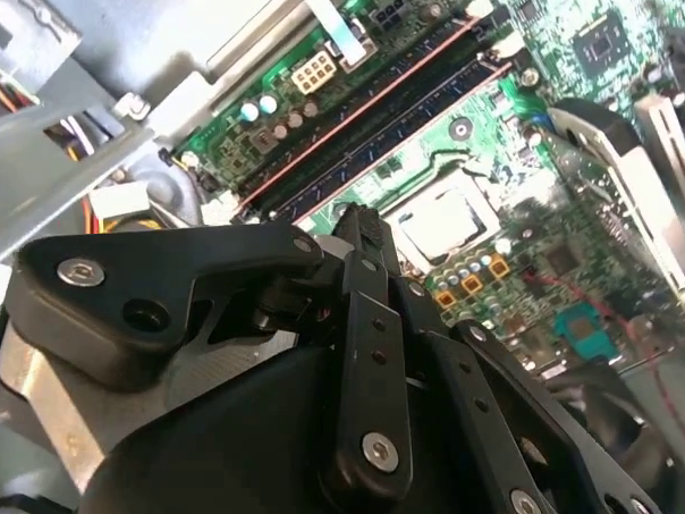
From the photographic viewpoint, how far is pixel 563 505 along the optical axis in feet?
0.264

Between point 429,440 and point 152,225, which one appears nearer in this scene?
point 429,440

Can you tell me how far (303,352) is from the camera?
0.279 ft

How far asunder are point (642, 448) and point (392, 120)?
187 millimetres

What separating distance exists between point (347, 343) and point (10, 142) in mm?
147

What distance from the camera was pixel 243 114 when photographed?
21.2cm

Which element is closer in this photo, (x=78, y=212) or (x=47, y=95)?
(x=47, y=95)

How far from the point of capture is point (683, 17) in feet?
0.649

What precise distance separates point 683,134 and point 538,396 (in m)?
0.194

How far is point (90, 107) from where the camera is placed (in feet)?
0.667

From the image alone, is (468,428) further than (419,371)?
No

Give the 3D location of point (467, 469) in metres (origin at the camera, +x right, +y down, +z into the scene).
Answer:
(0.020, 0.033, 0.070)

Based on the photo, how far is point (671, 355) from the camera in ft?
0.804

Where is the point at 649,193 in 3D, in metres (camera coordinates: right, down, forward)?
(0.118, -0.024, 0.168)

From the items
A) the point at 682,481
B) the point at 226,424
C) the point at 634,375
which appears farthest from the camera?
the point at 634,375

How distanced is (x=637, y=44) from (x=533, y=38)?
50mm

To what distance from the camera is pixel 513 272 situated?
10.66 inches

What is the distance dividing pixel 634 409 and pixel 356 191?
0.173 metres

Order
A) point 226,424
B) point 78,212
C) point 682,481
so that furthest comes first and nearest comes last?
point 78,212
point 682,481
point 226,424

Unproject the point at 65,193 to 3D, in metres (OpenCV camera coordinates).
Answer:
(-0.098, -0.022, 0.158)

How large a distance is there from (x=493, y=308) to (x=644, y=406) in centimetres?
9.6

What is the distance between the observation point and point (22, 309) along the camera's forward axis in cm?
6.5

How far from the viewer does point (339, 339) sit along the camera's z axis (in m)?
0.087
